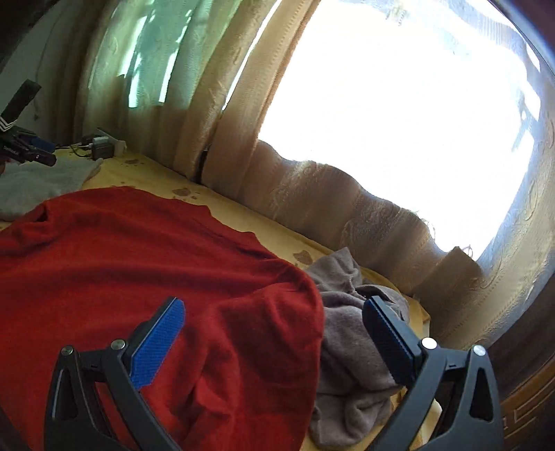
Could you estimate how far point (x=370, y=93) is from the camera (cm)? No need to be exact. 27
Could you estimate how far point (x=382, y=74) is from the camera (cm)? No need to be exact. 24
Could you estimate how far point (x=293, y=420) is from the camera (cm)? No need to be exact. 15
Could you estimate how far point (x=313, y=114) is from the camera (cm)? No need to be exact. 33
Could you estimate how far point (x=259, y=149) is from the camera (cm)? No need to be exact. 40
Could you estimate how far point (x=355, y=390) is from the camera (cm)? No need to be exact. 19
